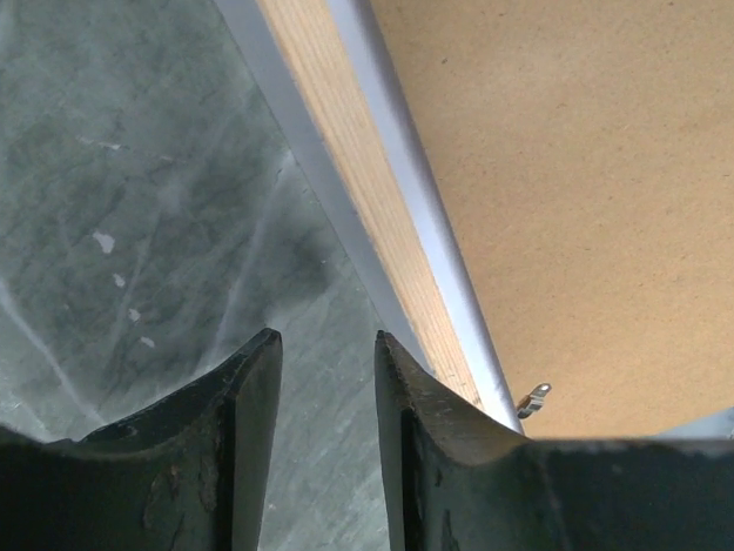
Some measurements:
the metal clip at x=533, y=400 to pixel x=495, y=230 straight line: 97 mm
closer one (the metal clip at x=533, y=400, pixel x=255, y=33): pixel x=255, y=33
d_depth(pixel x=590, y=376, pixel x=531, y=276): 40 mm
